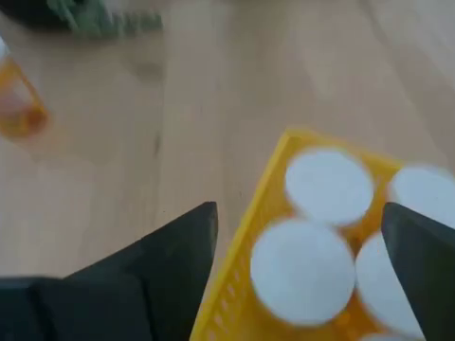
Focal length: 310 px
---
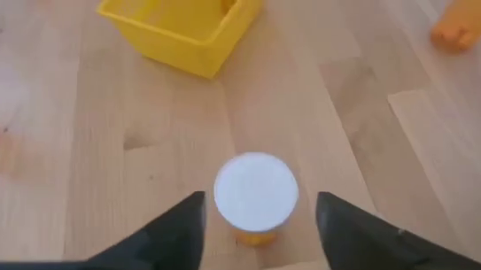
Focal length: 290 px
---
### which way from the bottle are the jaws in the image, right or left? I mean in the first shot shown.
right

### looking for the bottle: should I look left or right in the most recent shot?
right

